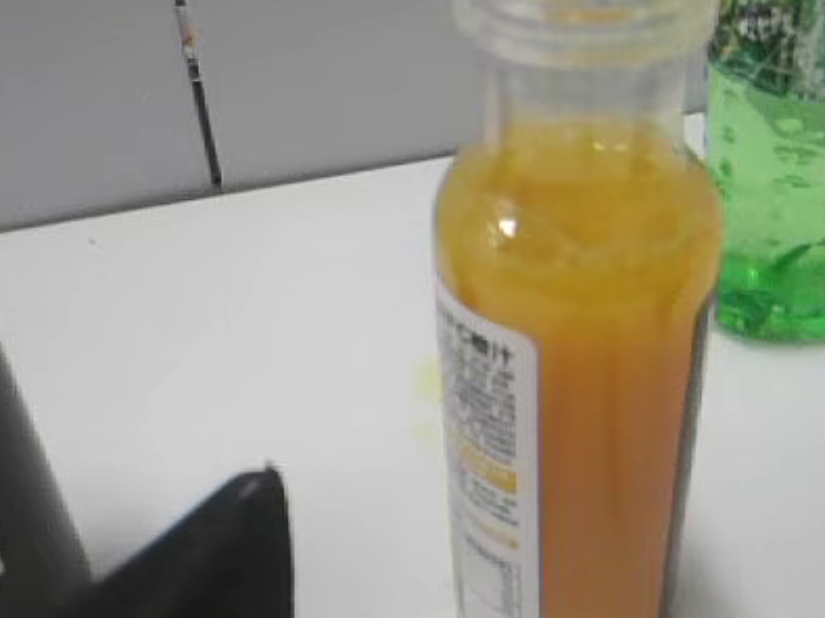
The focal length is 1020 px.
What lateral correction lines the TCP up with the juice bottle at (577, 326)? 0.3 cm to the right.
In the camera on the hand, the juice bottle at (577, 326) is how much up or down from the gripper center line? 0.5 cm up.
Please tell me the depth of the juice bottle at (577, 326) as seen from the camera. 16.9 cm.
